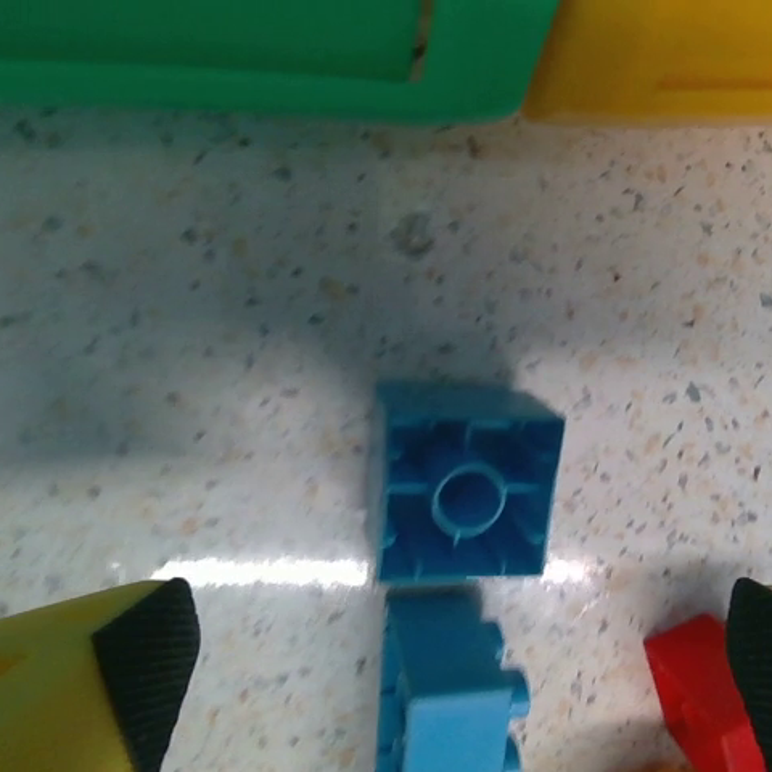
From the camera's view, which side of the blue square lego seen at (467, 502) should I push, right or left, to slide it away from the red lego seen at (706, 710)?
Right
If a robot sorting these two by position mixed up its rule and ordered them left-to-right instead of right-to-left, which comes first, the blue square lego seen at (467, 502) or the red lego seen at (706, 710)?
The blue square lego
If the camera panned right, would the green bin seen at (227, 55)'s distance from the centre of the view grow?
Yes
